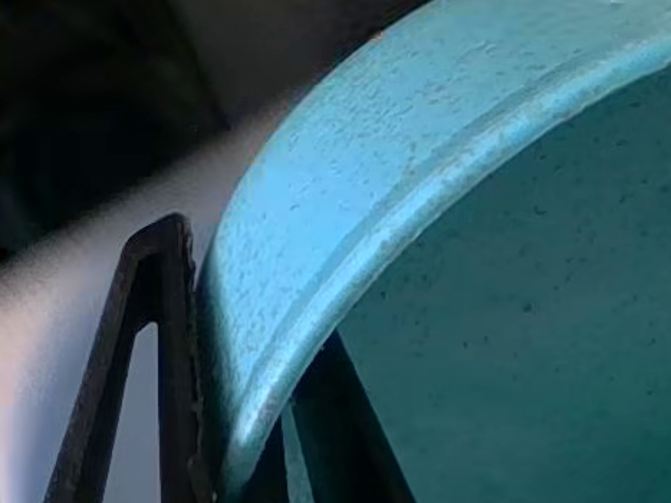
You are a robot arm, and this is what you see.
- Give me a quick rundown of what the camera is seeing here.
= A close-up of a teal, speckled, rounded object with a thick rim fills the right side of the view. A black gripper finger with an open triangular frame is up against its outer side, and another dark piece shows at the bottom on the inner side of the rim. The background is blurry, pale at lower left and very dark at the top left.
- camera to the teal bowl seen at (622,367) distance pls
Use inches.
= 7.8
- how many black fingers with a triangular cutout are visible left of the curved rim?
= There is one black finger with a triangular cutout left of the rim.
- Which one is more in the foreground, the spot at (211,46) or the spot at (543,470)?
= spot at (543,470)
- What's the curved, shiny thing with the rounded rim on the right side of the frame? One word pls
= Bowl
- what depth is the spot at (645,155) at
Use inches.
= 6.9
